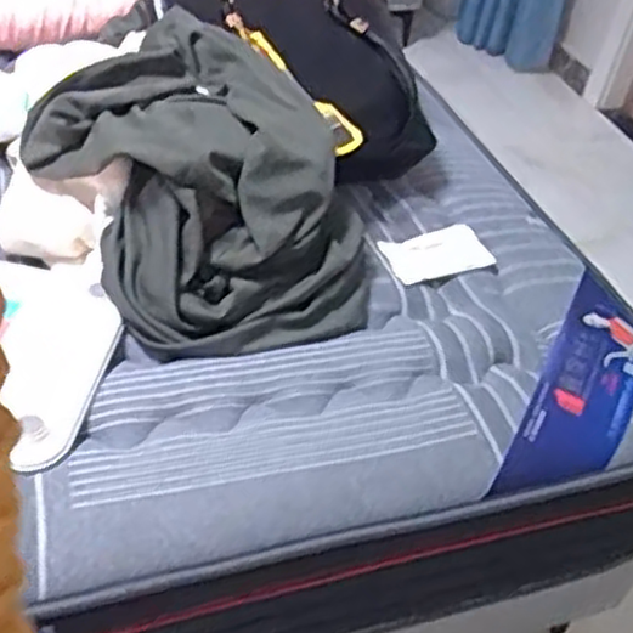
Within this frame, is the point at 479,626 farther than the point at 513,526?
Yes

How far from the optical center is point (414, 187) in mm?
1180

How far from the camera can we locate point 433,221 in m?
1.134

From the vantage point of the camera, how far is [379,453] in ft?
2.713

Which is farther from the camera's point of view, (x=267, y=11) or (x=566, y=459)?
(x=267, y=11)

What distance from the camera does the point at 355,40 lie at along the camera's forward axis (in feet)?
3.783

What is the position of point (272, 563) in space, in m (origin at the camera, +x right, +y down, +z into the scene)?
(-0.038, 0.214, 0.755)

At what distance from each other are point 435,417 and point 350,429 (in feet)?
0.287

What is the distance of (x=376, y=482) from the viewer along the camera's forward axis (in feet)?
2.628

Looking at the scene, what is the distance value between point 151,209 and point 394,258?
1.048 ft

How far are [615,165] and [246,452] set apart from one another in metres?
1.723

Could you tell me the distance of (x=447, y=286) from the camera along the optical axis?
3.398 feet

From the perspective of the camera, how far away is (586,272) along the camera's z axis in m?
1.057

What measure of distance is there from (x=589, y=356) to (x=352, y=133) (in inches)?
14.73

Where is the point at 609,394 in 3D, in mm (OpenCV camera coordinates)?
(306, 81, 920)

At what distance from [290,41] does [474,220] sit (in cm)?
32.9

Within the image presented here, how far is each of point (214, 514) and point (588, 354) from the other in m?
0.454

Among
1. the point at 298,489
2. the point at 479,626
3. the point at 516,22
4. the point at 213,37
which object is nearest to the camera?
the point at 298,489

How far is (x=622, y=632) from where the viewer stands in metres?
1.229

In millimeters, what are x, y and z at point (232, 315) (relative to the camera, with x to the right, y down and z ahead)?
(-87, -1, 893)

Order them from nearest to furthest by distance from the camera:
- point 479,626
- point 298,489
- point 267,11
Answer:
point 298,489 < point 267,11 < point 479,626

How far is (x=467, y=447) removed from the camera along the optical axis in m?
0.849

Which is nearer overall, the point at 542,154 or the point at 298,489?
the point at 298,489
